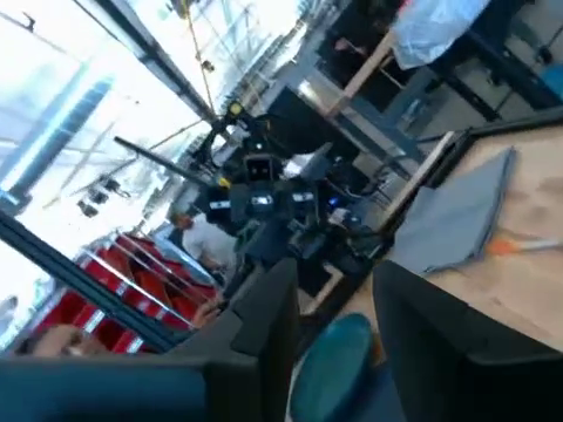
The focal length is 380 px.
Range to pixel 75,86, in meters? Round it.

Approximately 3.29 m

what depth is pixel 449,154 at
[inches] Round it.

Approximately 32 in

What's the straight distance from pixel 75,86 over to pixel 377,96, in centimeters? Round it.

Approximately 251 cm

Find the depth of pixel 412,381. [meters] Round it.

Approximately 0.08 m

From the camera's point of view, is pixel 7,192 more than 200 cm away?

Yes

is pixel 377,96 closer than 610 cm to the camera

Yes

